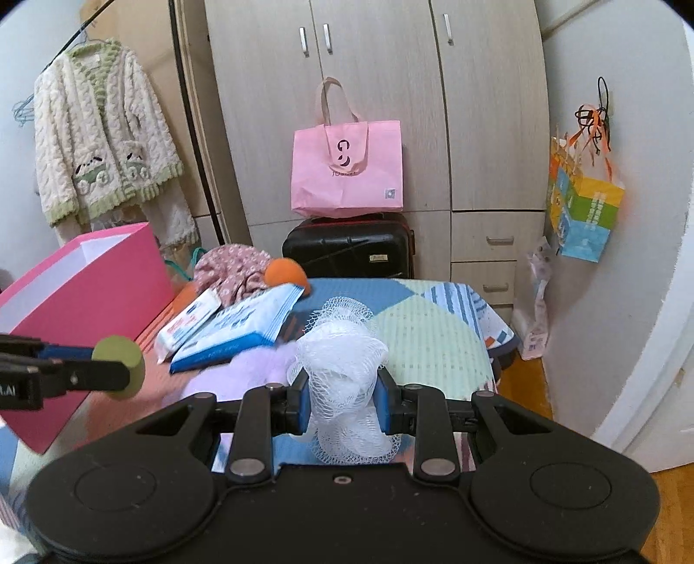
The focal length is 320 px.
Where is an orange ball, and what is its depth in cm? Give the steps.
Location: (283, 271)
Endpoints: (266, 269), (307, 279)
Size in the image = √((307 − 266)² + (279 − 269)²) = 42 px
Actual size ≈ 4.5 cm
Depth = focal length × actual size / size in the image = 320 × 4.5 / 42 = 34.3 cm
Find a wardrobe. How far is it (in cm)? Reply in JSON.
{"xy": [456, 69], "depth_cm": 72.0}
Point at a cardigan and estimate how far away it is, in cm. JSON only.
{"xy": [104, 143], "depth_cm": 75.3}
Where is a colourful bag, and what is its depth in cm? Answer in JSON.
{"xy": [584, 202], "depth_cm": 49.1}
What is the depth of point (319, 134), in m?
0.84
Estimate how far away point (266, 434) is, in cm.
7.1
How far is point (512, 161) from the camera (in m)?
0.84
